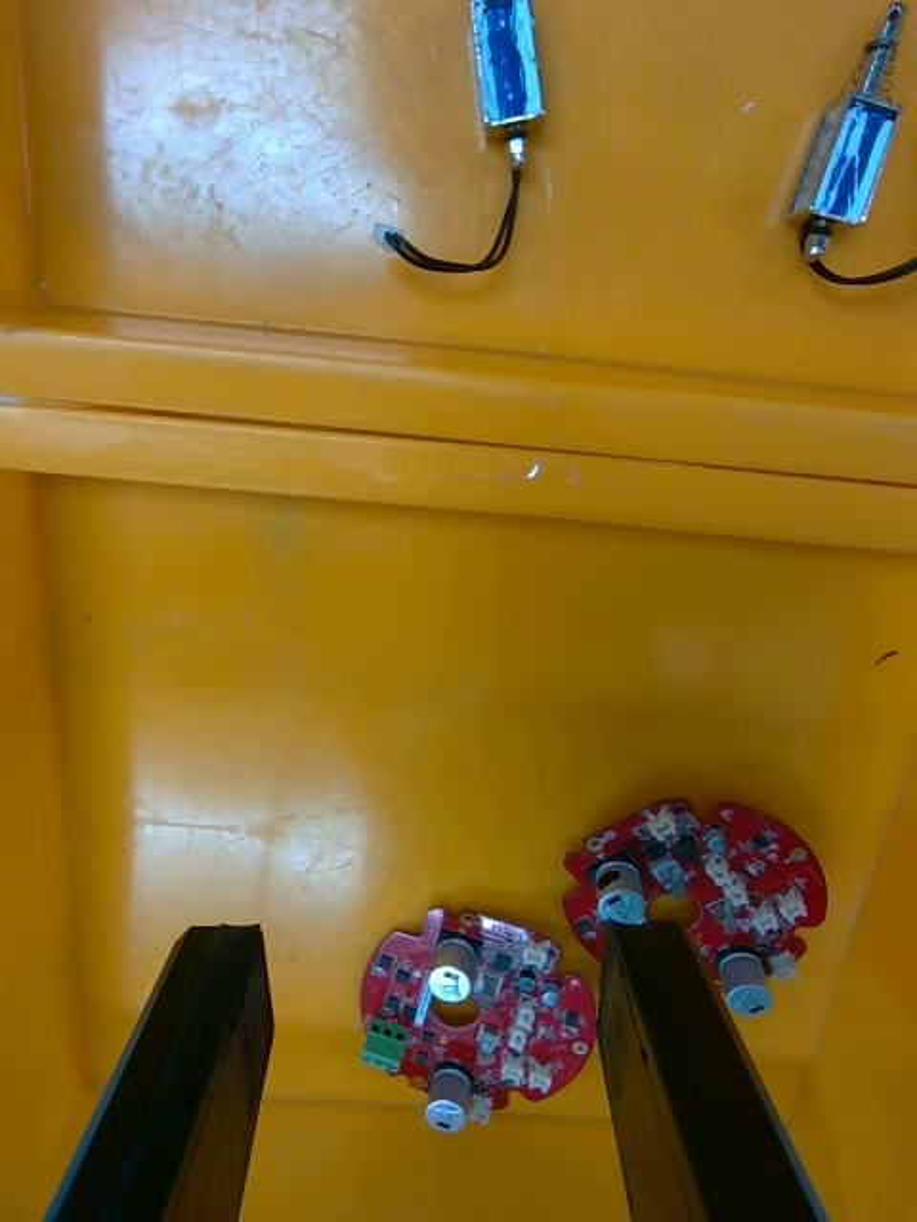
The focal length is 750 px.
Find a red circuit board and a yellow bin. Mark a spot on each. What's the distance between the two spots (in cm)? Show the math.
Red circuit board: at (514, 978), depth ≈ 27.9 cm
Yellow bin: at (297, 575), depth ≈ 24.4 cm
Difference in the image plane ≈ 16.7 cm
Depth difference = 27.9 - 24.4 = 3.5 cm
Straight-line distance = √(difference in the image plane² + depth difference²) = √(16.7² + 3.5²) = 17.1 cm
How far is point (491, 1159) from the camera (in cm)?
31.3
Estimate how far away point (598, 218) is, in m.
0.212
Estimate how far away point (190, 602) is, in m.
0.248
